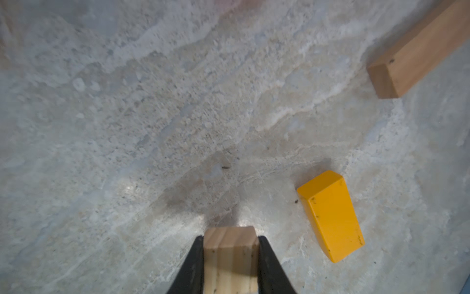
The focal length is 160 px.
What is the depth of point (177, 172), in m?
0.104
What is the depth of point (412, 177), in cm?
13.7
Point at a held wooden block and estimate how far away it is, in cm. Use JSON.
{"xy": [229, 254], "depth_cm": 7.9}
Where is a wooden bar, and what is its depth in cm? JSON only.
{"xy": [419, 51], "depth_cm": 9.8}
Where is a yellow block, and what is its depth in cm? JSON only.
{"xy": [330, 216], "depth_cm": 11.3}
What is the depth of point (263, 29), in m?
0.093
